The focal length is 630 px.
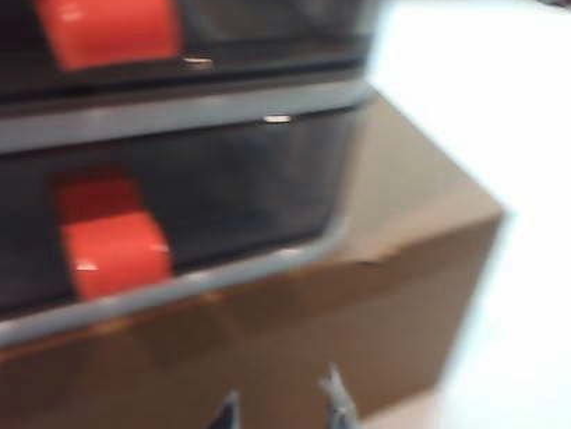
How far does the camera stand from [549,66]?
532 mm

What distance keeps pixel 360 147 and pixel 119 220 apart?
0.114 meters

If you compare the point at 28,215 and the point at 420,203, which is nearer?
the point at 28,215

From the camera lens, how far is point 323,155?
0.542ft

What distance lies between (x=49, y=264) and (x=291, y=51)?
71 millimetres

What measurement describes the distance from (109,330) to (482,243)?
4.71 inches

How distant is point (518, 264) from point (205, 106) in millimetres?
237

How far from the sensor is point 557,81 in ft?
1.676

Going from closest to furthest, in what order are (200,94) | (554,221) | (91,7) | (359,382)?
(91,7)
(200,94)
(359,382)
(554,221)

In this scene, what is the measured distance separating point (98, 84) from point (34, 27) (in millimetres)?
16

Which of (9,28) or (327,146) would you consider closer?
(9,28)

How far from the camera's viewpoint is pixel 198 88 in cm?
13.5

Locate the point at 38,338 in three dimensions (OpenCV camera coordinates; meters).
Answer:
(-0.056, 0.028, 0.153)

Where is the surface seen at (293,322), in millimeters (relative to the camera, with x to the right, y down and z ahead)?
(3, 32, 191)

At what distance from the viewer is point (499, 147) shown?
16.35 inches

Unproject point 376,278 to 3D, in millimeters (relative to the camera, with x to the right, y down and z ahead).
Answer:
(28, 20, 195)

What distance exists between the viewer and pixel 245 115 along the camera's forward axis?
14.4 centimetres

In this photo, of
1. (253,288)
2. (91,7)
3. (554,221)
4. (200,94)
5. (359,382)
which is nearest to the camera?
(91,7)

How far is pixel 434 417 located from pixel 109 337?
0.464 ft

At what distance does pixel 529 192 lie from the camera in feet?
1.237

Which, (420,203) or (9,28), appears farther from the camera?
(420,203)

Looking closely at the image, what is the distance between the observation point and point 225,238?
0.167 meters

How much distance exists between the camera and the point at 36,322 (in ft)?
0.488
